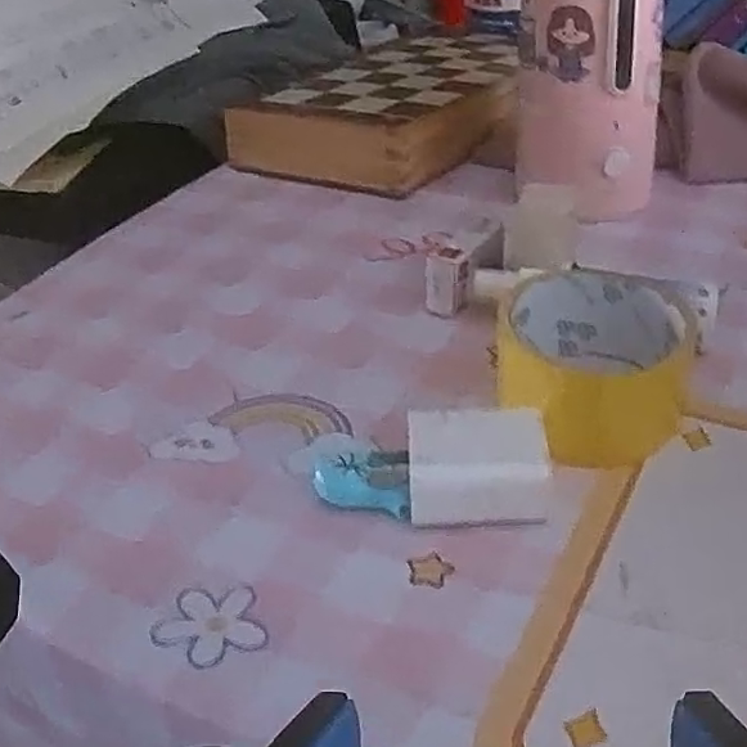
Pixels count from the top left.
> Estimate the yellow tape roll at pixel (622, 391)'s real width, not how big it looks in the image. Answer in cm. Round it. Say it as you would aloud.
eight centimetres
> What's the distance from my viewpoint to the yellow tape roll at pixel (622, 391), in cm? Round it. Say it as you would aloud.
thirty-seven centimetres
